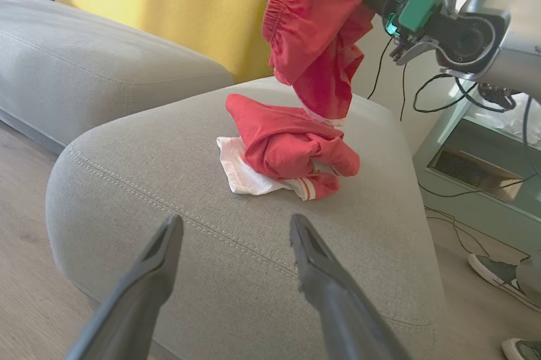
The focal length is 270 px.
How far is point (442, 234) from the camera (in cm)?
110.1
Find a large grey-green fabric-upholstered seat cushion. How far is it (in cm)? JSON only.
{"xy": [138, 171], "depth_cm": 33.1}
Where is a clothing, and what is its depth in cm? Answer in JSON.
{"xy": [290, 141], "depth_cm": 29.4}
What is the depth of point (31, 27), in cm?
70.1
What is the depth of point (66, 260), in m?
0.396
